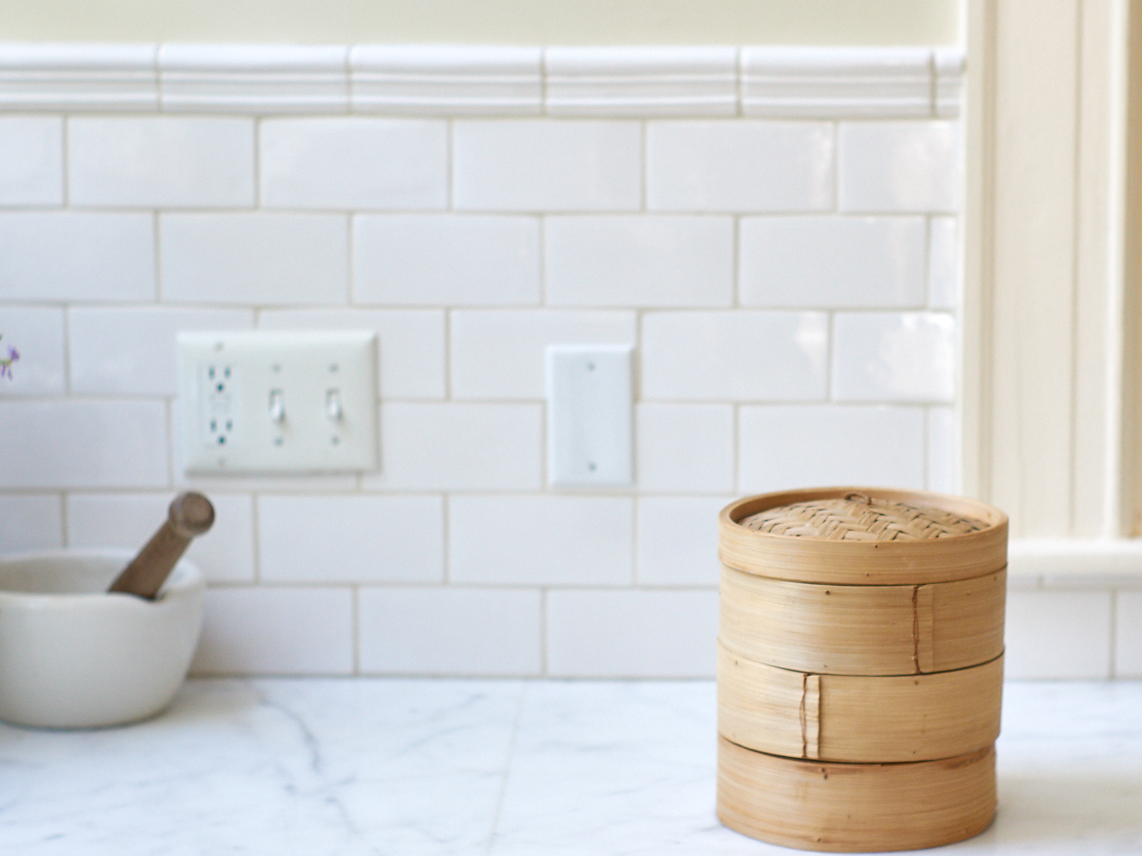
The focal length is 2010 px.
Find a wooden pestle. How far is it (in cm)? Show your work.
Location: (165, 547)
Edge pixels: (127, 594), (205, 498)
Size in the image = √((205 - 127)² + (594 - 498)²) = 124 px
Real size ≈ 9.4 cm
Depth = focal length · real size / size in the image = 2010 · 9.4 / 124 = 152.4 cm
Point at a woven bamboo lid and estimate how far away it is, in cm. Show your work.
Location: (863, 536)
Edge pixels: (718, 531), (1005, 539)
Size in the image = √((1005 - 718)² + (539 - 531)²) = 287 px
Real size ≈ 19.2 cm
Depth = focal length · real size / size in the image = 2010 · 19.2 / 287 = 134.5 cm
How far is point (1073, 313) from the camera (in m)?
1.650
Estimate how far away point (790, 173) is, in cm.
165.2
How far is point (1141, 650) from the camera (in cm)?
170.1
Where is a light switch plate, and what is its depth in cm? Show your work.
Location: (278, 401)
Edge pixels: (177, 400), (377, 403)
Size in the image = √((377 - 177)² + (403 - 400)²) = 200 px
Real size ≈ 16.5 cm
Depth = focal length · real size / size in the image = 2010 · 16.5 / 200 = 165.8 cm
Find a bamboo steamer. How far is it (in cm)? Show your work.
Location: (860, 669)
Edge pixels: (848, 849), (869, 492)
Size in the image = √((869 - 848)² + (849 - 492)²) = 358 px
Real size ≈ 23.8 cm
Depth = focal length · real size / size in the image = 2010 · 23.8 / 358 = 133.6 cm
